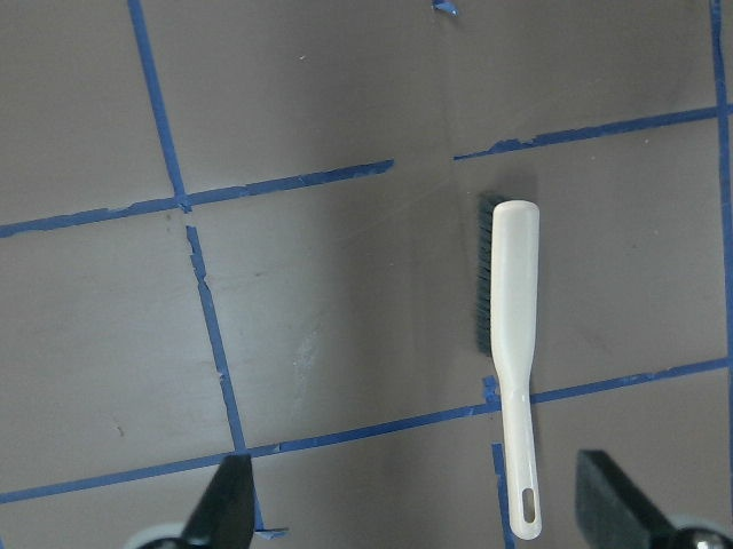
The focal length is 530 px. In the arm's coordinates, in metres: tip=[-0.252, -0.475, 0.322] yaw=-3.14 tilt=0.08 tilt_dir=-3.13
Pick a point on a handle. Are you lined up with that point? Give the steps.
Handle: pixel (525, 519)
Where the gripper would land: (356, 300)
Offset right in the image: about 0.129 m
Offset up in the image: about -0.173 m
Image right, in the arm's axes = (cos(yaw), sin(yaw)) = (cos(-3.14), sin(-3.14)) = (-1.000, -0.002)
Image up, in the arm's axes = (-sin(yaw), cos(yaw)) = (0.002, -1.000)
Move = offset right * image right + offset up * image up = 0.129 * (-1.000, -0.002) + (-0.173) * (0.002, -1.000) = (-0.129, 0.173) m
Target = tip + move = (-0.252, -0.475) + (-0.129, 0.173) = (-0.381, -0.302) m
Distance to move = sqrt((-0.129)^2 + 0.173^2) = 0.216 m
Lined up (within 0.02 m)? 0.216 >= 0.02, so no
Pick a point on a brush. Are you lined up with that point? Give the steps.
Brush: pixel (507, 222)
Where the gripper would land: (356, 300)
Offset right in the image: about 0.120 m
Offset up in the image: about 0.068 m
Image right, in the arm's axes = (cos(yaw), sin(yaw)) = (cos(-3.14), sin(-3.14)) = (-1.000, -0.002)
Image up, in the arm's axes = (-sin(yaw), cos(yaw)) = (0.002, -1.000)
Move = offset right * image right + offset up * image up = 0.120 * (-1.000, -0.002) + 0.068 * (0.002, -1.000) = (-0.120, -0.068) m
Target = tip + move = (-0.252, -0.475) + (-0.120, -0.068) = (-0.372, -0.543) m
Distance to move = sqrt((-0.120)^2 + (-0.068)^2) = 0.138 m
Lined up (within 0.02 m)? 0.138 >= 0.02, so no
